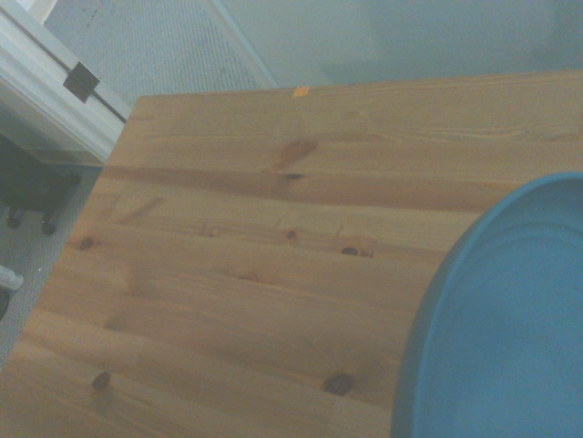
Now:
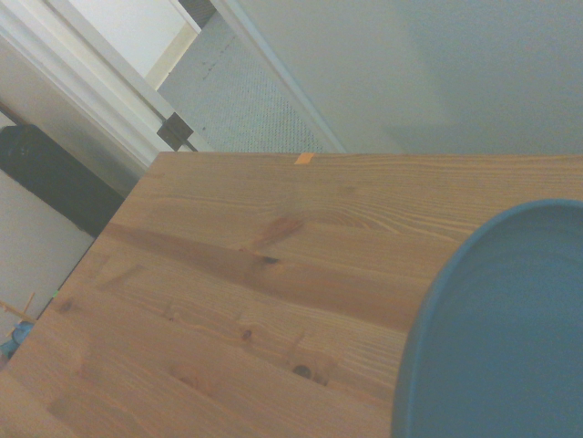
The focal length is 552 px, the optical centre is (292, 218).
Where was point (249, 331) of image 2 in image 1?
[292, 232]
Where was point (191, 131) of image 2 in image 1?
[98, 81]
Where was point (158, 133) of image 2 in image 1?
[64, 85]
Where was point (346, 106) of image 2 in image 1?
[286, 47]
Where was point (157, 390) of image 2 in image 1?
[218, 289]
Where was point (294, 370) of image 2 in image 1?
[342, 251]
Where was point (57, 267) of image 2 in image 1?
out of view
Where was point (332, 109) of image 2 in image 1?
[272, 51]
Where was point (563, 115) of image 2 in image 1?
[476, 46]
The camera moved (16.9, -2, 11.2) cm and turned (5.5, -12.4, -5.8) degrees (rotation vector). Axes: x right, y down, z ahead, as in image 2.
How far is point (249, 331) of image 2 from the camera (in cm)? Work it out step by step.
In image 1: (292, 232)
Lens distortion: small
With the camera's turn undone = (292, 232) rotated by (-5.5, 12.4, 5.8) degrees = (409, 293)
Parallax in x = 409 − 249 = 160 px
Pixels from centre = 409 − 292 = 117 px
Depth = (focal length × move right − pixels from centre × move ahead) / parallax = (552 × 16.9 − 117 × 11.2) / 160 = (9328.8 − 1310.4) / 160 = 8018.4 / 160 = 50.1 cm
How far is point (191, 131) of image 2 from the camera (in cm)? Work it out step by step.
In image 1: (98, 81)
Lens distortion: small
With the camera's turn undone = (98, 81) rotated by (-5.5, 12.4, 5.8) degrees = (238, 130)
Parallax in x = 238 − 191 = 47 px
Pixels from centre = 238 − 292 = -54 px
Depth = (focal length × move right − pixels from centre × move ahead) / parallax = (552 × 16.9 − (-54) × 11.2) / 47 = (9328.8 − (-604.8)) / 47 = 9933.6 / 47 = 211.4 cm
